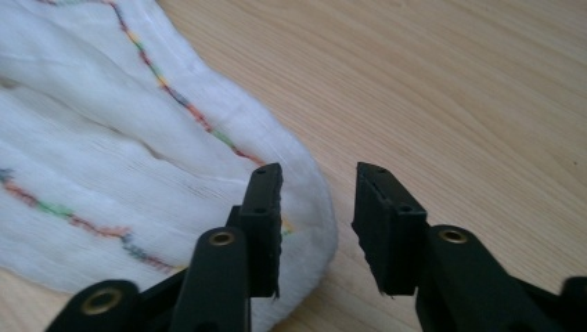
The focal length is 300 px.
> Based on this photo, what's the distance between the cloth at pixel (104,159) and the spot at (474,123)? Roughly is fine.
20 cm
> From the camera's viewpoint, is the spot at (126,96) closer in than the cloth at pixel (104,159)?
no
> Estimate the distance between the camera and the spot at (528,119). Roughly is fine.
19 cm
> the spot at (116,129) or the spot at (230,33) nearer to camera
the spot at (116,129)
